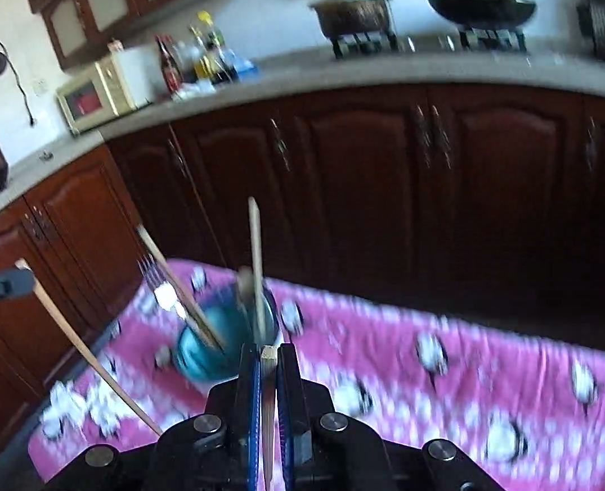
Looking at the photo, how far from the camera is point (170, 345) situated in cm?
49.8

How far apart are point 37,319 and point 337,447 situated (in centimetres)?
134.5

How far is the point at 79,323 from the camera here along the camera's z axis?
45.17 inches

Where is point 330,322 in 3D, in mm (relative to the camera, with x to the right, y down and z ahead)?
(36, 97, 433)

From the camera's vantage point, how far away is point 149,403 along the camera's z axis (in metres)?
0.42

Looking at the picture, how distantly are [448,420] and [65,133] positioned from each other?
1999 mm

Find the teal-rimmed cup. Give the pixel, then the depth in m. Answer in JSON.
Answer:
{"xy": [221, 334], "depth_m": 0.391}

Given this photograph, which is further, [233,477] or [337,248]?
[337,248]

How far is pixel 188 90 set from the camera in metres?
1.08

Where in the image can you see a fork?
[155, 282]

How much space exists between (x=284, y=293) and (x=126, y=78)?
1319 mm

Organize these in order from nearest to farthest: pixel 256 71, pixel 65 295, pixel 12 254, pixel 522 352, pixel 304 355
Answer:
1. pixel 522 352
2. pixel 304 355
3. pixel 12 254
4. pixel 65 295
5. pixel 256 71

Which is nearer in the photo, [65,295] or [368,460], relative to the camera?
[368,460]

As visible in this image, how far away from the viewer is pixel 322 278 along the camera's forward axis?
1222 mm

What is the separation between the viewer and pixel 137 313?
0.56 m

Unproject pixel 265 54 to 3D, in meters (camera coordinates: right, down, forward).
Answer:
(-0.135, -0.835, 1.340)

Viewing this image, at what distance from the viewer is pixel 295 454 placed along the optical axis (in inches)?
2.64

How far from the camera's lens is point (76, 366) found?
3.721ft

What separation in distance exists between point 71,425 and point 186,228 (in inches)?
40.30
